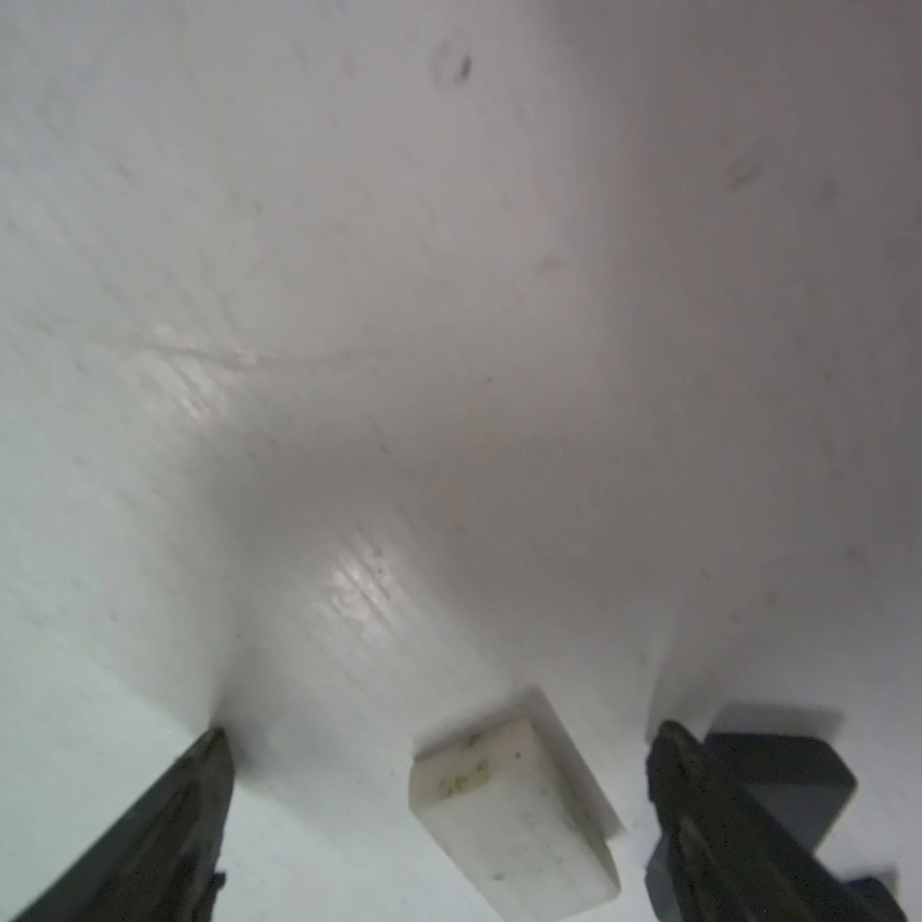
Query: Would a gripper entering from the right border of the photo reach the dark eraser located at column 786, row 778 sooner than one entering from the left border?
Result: yes
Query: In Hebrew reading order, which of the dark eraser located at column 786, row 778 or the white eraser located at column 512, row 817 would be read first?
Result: the dark eraser
